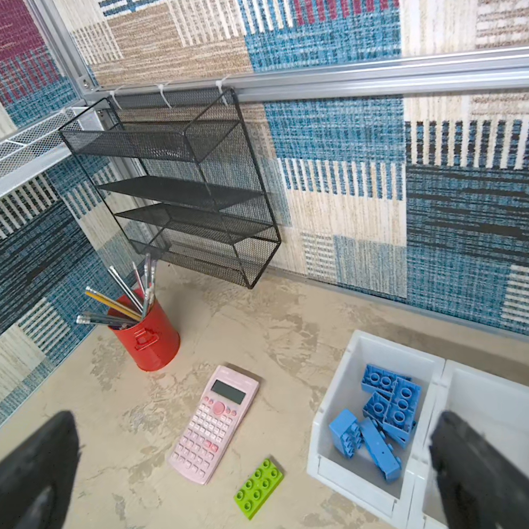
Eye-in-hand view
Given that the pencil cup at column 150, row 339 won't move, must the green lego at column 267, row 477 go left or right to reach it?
left

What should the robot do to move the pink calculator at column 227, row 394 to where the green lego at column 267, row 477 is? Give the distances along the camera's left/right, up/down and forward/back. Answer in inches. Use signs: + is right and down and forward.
+2.4, +2.4, -3.9

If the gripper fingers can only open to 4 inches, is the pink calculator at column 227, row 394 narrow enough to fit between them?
Yep

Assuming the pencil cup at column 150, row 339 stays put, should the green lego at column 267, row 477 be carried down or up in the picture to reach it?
up

